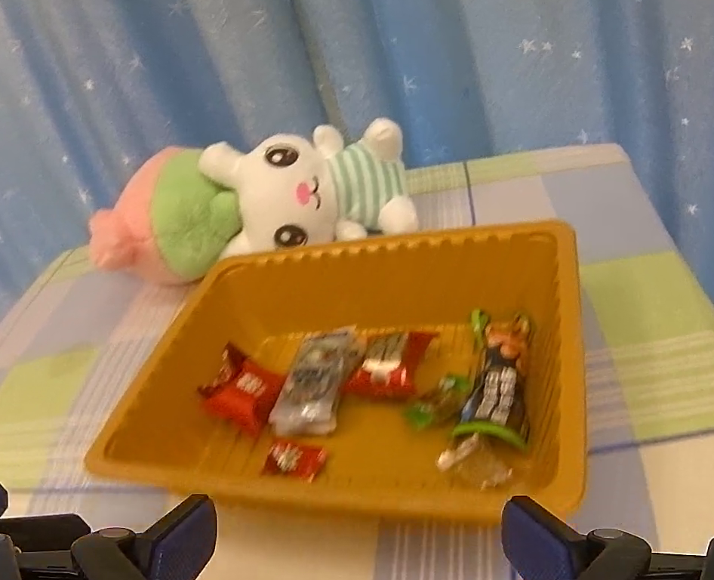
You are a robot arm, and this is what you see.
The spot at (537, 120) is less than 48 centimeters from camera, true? No.
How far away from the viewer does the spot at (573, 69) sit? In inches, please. The spot at (573, 69) sits about 22.8 inches away.
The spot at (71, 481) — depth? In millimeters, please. It's 390 millimeters away.
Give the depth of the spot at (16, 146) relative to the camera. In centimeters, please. 75.5 centimeters from the camera.
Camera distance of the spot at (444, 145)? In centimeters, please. Roughly 72.7 centimeters from the viewpoint.
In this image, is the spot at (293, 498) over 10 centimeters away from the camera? Yes.
